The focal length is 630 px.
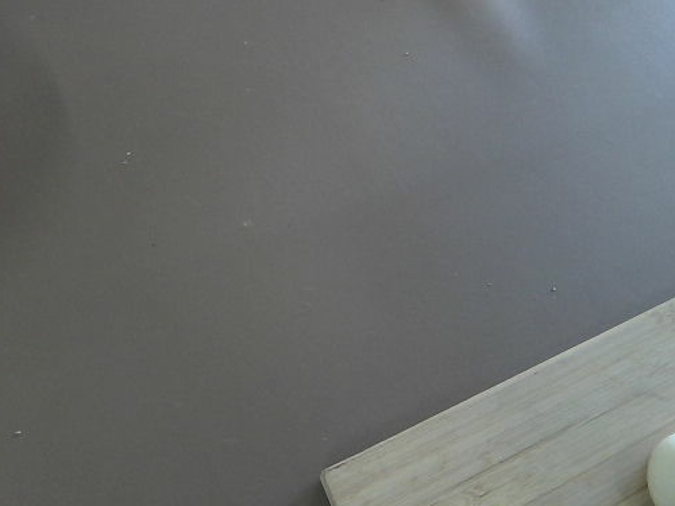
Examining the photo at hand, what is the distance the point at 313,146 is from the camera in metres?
0.44

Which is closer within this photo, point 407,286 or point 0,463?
point 0,463

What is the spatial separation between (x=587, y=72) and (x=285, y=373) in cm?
35.0

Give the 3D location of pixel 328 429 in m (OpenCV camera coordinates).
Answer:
(-0.005, 0.102, 0.363)

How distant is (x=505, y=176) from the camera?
457mm

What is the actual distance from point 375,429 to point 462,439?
4.9 cm

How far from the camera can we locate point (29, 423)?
0.34m

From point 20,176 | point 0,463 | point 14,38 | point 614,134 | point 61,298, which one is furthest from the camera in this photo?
point 614,134

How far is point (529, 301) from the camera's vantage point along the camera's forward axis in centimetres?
41.8

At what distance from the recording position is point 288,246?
0.41m

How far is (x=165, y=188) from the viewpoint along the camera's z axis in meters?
0.41

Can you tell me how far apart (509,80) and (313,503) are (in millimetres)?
347

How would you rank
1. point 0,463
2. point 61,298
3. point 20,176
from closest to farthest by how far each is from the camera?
1. point 0,463
2. point 61,298
3. point 20,176

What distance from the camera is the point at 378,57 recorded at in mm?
485

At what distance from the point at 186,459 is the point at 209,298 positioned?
94 mm

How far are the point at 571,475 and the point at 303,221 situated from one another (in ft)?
0.73

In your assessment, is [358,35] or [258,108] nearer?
[258,108]

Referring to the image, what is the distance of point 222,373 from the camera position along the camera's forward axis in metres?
0.37

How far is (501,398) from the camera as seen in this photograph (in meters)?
0.37

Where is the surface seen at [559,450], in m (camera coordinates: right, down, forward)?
(0.128, 0.114, 0.364)

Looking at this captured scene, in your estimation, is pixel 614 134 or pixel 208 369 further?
pixel 614 134

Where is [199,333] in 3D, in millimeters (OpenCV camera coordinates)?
(-83, 48, 375)

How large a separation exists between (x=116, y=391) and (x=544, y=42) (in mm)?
422
